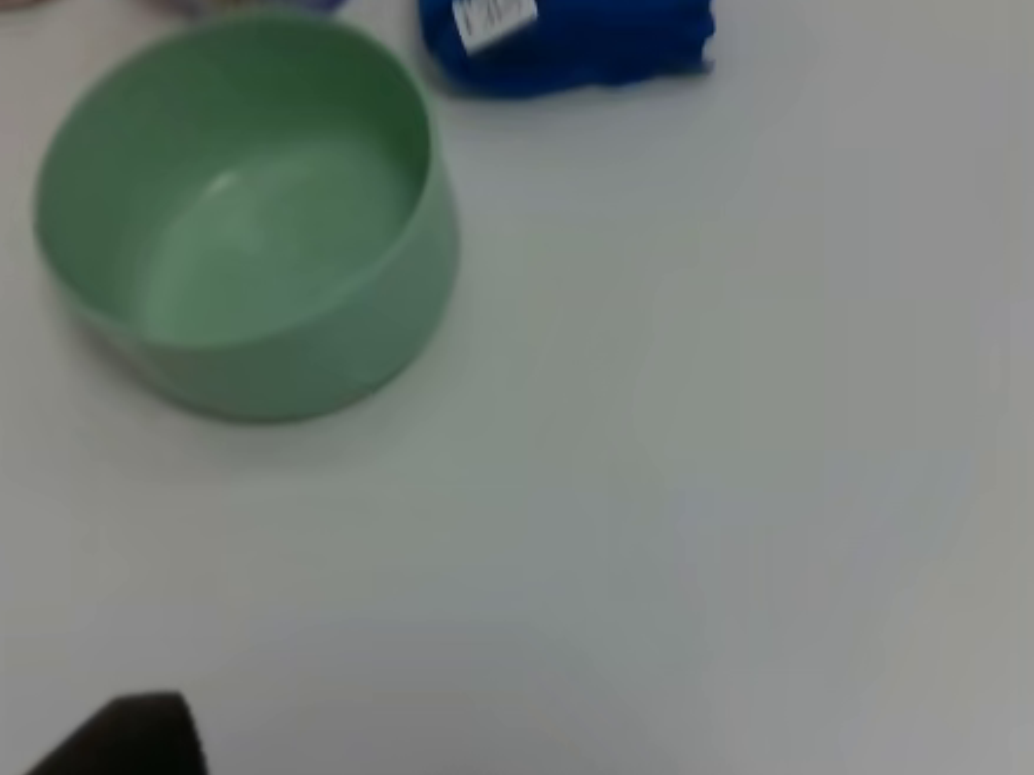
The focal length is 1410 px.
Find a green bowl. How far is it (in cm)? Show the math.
Position in the image: (246, 222)
Edge pixels: (191, 28), (301, 415)
Size in the image = √((301 - 191)² + (415 - 28)²) = 402 px
Real size ≈ 12.8 cm
Depth = focal length × real size / size in the image = 1410 × 12.8 / 402 = 44.9 cm
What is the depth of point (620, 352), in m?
0.441
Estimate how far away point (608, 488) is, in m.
0.415
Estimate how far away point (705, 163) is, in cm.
48.1
